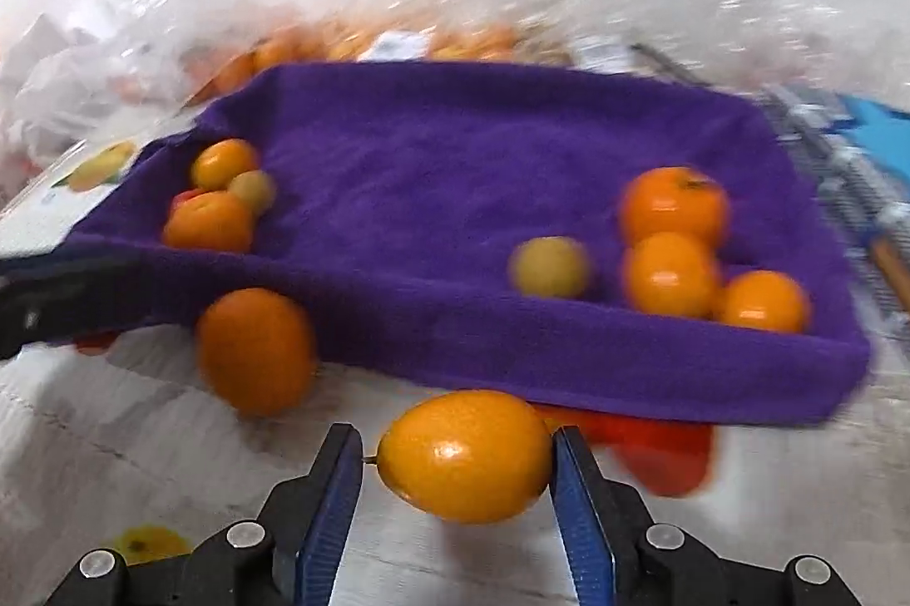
Prompt: In the image, which direction should the oval orange fruit seen at [254, 340] be nudged to increase its distance from the small yellow fruit seen at [545, 265], left or right?
Response: left

Prompt: Suppose the image is a map with north at the top. Is the small yellow fruit seen at [545, 265] north of the oval yellow-orange fruit seen at [467, 456]?
Response: yes

Prompt: Told to pick the object farther right in the photo, which should the robot choose: the small yellow fruit seen at [545, 265] or the oval orange fruit seen at [254, 340]?
Response: the small yellow fruit

Prompt: If a waterline drawn on the image rose steadily from its bottom edge, which of the oval yellow-orange fruit seen at [467, 456] or the small yellow fruit seen at [545, 265] would it reach first?
Response: the oval yellow-orange fruit

